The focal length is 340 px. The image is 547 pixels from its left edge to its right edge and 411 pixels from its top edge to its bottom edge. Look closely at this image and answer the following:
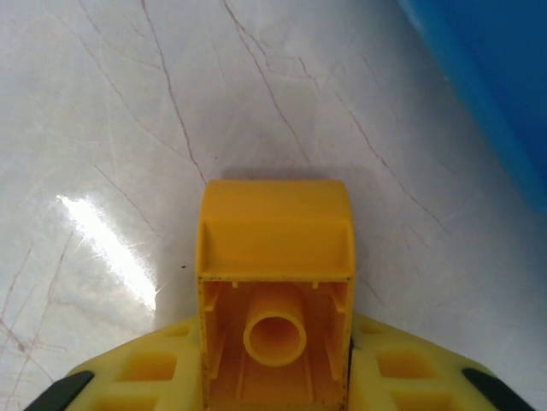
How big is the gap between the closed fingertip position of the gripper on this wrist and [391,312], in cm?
3.4

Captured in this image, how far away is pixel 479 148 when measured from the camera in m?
0.09

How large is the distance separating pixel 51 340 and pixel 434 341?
109 millimetres

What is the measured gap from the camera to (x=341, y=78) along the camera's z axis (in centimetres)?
8.0

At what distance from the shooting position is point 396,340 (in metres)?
0.07

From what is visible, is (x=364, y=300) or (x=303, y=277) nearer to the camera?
(x=303, y=277)

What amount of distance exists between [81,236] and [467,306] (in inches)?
4.26

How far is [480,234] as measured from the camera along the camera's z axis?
9.1 cm

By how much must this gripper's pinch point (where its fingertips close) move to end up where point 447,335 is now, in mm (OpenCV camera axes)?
(51, 3, 5)

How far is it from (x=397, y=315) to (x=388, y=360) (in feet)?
0.10

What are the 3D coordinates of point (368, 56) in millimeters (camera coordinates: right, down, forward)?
(24, -36, 79)

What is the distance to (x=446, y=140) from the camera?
8.5 cm

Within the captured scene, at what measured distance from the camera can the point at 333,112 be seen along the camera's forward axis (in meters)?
0.08

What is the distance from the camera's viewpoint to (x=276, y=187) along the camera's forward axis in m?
0.07

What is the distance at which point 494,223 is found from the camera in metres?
0.09

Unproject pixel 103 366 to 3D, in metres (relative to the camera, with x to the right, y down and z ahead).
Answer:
(-0.032, 0.031, 0.064)

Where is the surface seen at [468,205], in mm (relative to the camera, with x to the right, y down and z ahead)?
(53, 0, 89)

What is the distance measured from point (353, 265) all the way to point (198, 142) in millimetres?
46

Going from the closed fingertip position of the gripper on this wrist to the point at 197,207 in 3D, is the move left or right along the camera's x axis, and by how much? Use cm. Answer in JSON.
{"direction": "left", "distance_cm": 2.0}

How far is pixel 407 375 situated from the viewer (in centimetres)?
6.7

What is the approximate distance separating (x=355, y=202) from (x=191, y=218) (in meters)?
0.04
